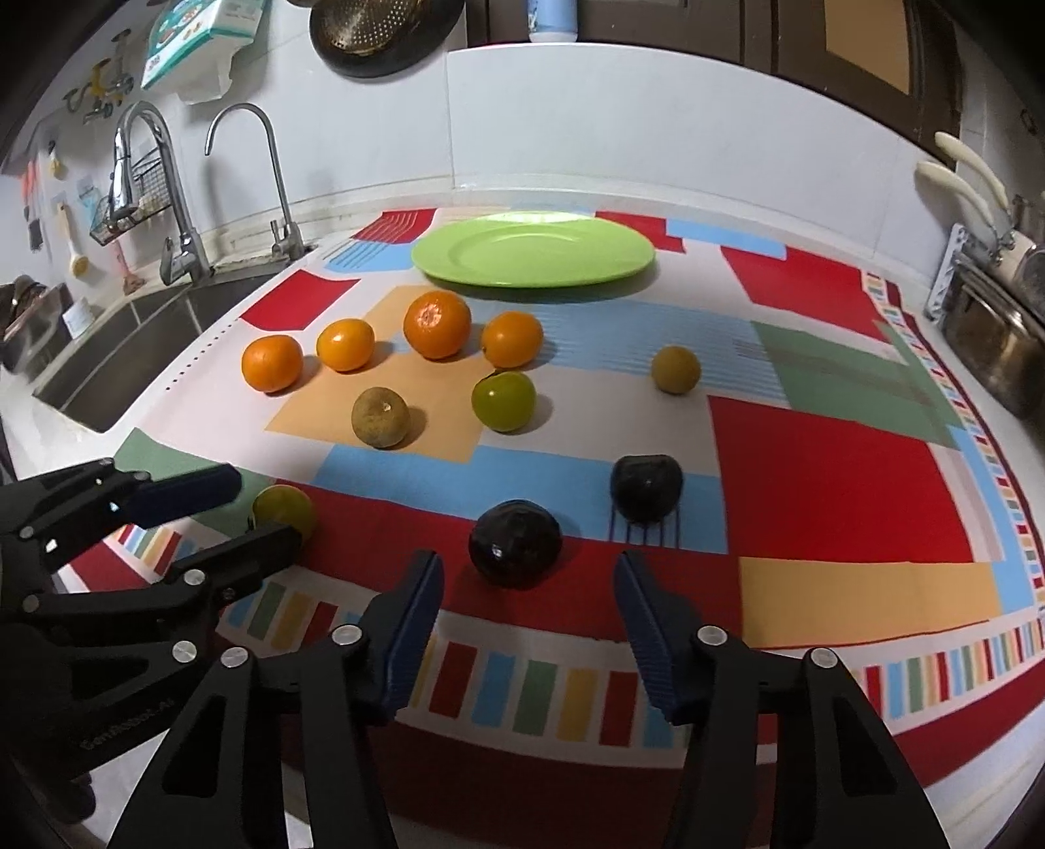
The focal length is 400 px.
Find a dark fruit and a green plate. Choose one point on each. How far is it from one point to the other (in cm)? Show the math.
Dark fruit: at (516, 541), depth ≈ 12.1 cm
Green plate: at (506, 249), depth ≈ 35.1 cm
Offset across the image ≈ 22.0 cm
Depth offset = 35.1 − 12.1 = 23.0 cm
Straight-line distance = √(offset across the image² + depth offset²) = √(22.0² + 23.0²) = 31.8 cm
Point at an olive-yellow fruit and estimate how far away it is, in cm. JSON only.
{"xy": [676, 366], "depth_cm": 19.2}
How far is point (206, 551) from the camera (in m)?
0.092
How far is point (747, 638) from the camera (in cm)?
11.5
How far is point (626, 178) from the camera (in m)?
0.397
